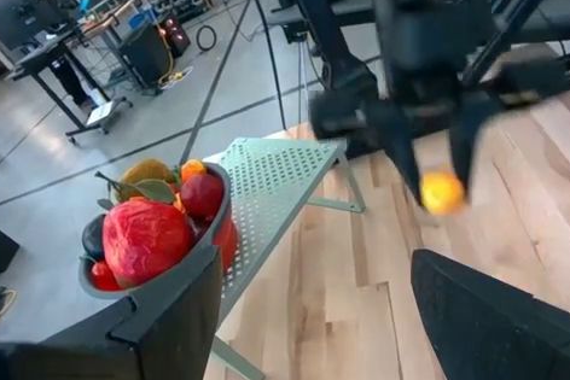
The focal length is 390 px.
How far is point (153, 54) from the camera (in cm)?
444.5
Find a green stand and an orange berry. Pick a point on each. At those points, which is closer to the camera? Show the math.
Green stand: pixel (279, 198), depth ~ 51.2 cm
Orange berry: pixel (442, 192), depth ~ 28.5 cm
Depths: 28.5 < 51.2
Closer: orange berry
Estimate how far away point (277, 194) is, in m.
0.521
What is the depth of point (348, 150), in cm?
72.1
